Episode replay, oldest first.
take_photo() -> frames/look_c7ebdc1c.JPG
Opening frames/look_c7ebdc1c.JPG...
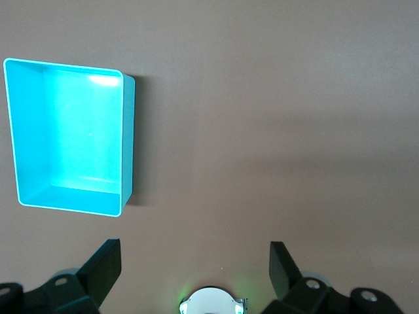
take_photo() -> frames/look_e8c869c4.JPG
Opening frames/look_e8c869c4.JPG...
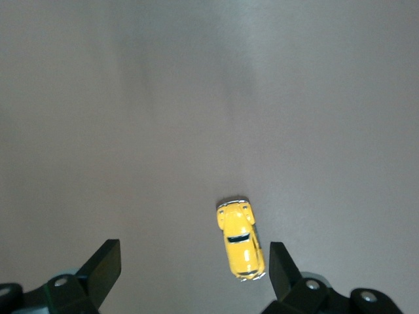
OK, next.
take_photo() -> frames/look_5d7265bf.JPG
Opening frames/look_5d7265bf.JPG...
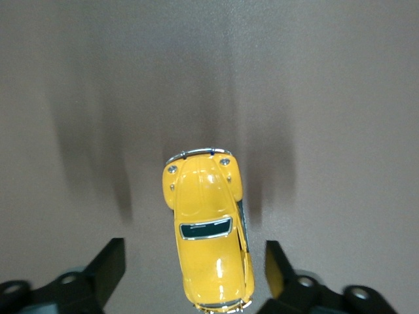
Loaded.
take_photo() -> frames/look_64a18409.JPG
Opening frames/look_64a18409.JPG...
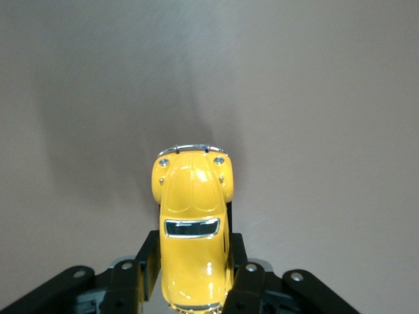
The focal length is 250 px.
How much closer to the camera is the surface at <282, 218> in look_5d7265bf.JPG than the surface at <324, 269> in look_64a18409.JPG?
3.5 cm
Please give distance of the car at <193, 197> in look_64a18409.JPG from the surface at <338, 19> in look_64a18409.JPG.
roughly 17.3 cm
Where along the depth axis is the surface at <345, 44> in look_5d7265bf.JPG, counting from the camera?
roughly 15.0 cm
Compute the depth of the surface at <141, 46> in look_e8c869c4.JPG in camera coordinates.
roughly 32.4 cm
